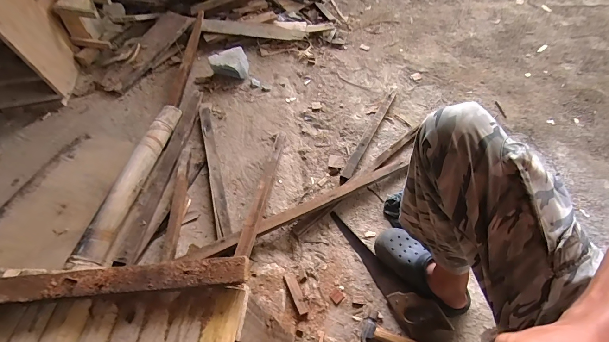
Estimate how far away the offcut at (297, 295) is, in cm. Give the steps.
Endpoints: (287, 273), (305, 317)
True span ≈ 12.2 cm
Span in the image = √((305 − 287)² + (317 − 273)²) = 48 px
Focal length ≈ 300 px
Depth = focal length × true span ÷ span in the image = 300 × 12.2 ÷ 48 = 76.2 cm
